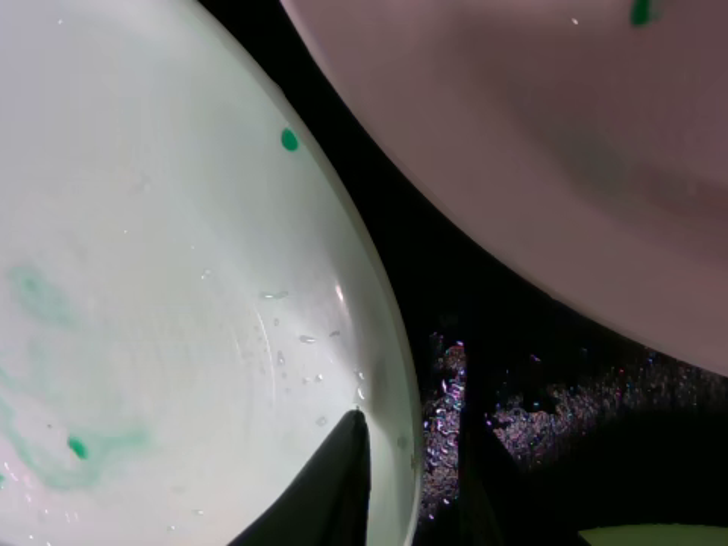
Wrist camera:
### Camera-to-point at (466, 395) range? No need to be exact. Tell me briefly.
Depth: 4 inches.

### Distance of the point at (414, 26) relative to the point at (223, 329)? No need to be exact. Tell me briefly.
The distance is about 3 inches.

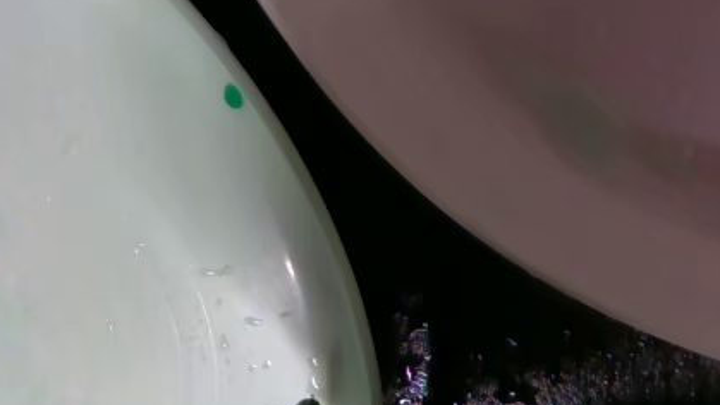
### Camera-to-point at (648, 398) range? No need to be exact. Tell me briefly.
Depth: 4 inches.

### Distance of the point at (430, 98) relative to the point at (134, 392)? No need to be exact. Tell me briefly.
The distance is about 3 inches.

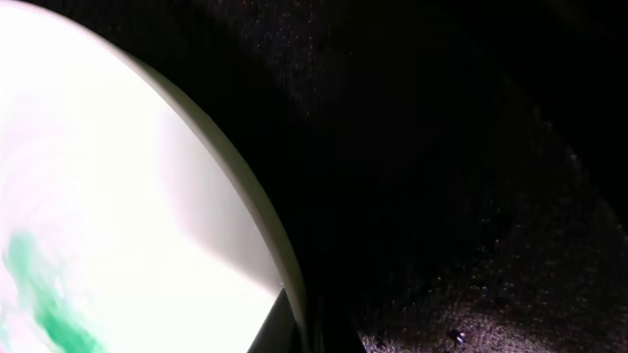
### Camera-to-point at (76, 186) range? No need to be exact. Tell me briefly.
Depth: 5 inches.

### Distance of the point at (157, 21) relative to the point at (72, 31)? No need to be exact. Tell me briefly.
The distance is about 1 inch.

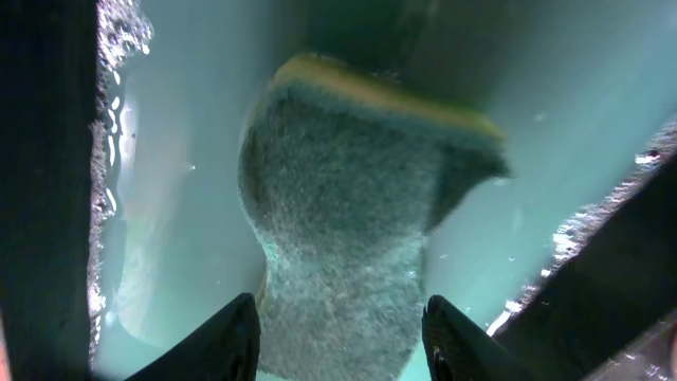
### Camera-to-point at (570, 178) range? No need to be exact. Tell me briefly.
Depth: 5 inches.

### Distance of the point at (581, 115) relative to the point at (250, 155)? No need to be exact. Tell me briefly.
The distance is about 4 inches.

